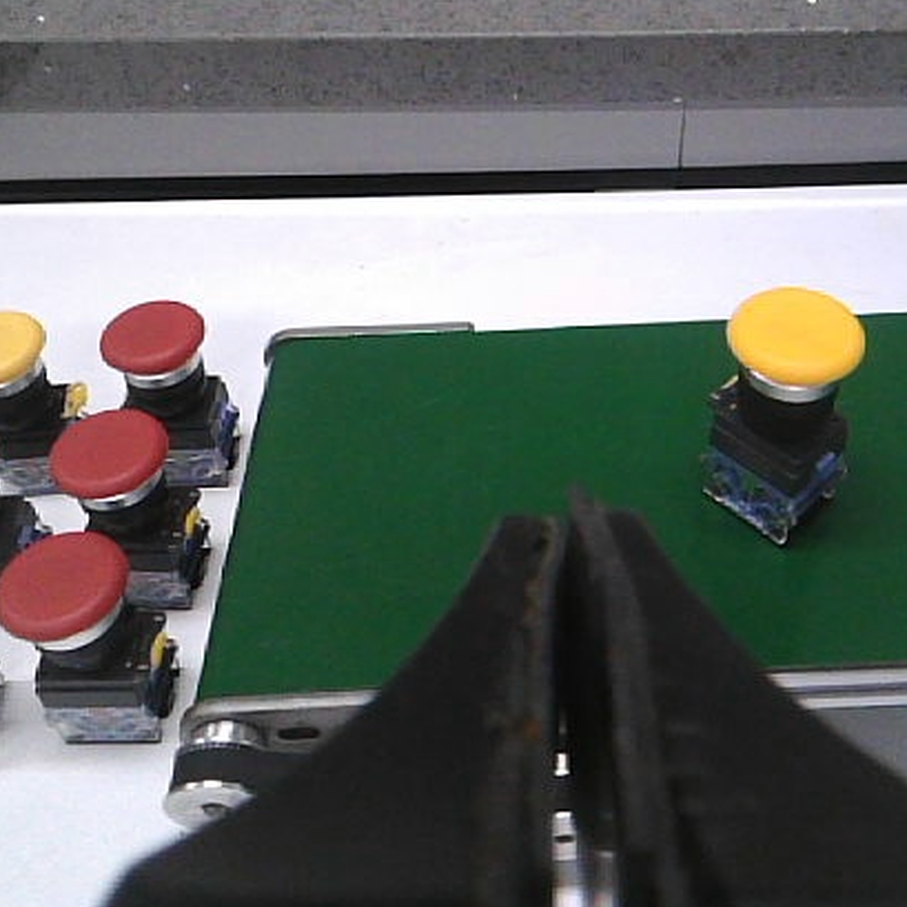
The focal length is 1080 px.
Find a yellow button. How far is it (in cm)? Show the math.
Location: (797, 338)
Edge pixels: (728, 337), (863, 337)
Size in the image = 863 − 728 = 135 px
Real size ≈ 3.7 cm
Depth = focal length × real size / size in the image = 1080 × 3.7 / 135 = 29.6 cm
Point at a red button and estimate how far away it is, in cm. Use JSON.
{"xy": [63, 584], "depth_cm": 33.0}
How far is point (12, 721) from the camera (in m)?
0.378
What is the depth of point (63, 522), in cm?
44.3
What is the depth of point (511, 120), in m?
0.575
